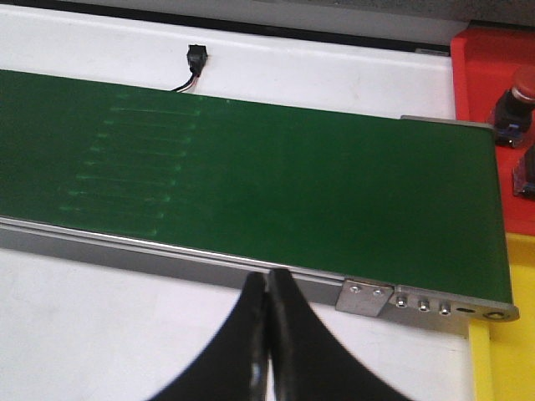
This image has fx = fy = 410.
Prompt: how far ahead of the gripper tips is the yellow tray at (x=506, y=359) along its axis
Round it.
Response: 6 in

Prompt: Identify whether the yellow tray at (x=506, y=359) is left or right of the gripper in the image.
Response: right

